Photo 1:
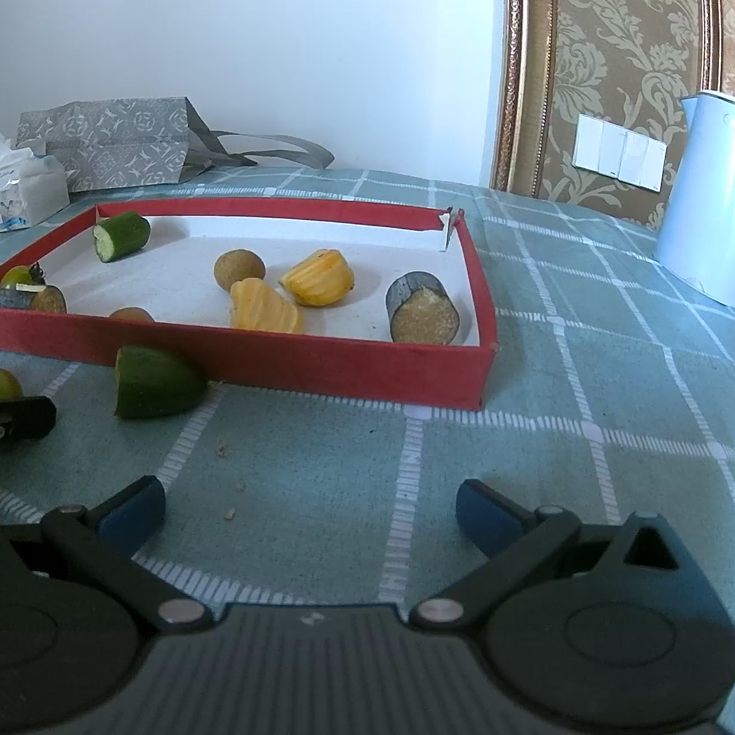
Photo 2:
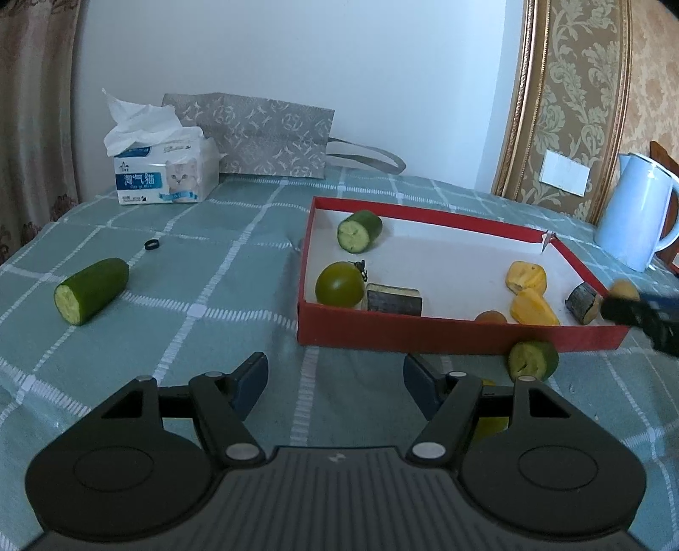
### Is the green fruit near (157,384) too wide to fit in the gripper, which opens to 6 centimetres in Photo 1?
No.

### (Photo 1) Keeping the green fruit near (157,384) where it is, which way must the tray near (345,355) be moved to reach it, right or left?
left

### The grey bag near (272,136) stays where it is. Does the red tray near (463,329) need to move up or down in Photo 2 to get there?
up

